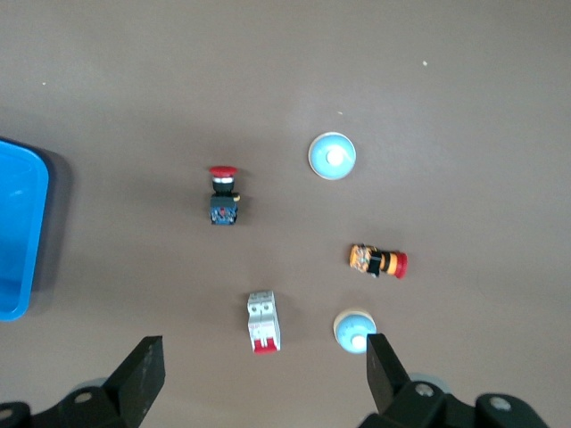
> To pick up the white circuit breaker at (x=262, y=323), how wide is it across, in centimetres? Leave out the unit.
4.1
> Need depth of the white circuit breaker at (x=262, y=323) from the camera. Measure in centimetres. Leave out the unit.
47.1
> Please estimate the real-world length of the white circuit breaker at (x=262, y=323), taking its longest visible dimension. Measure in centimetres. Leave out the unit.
8.8
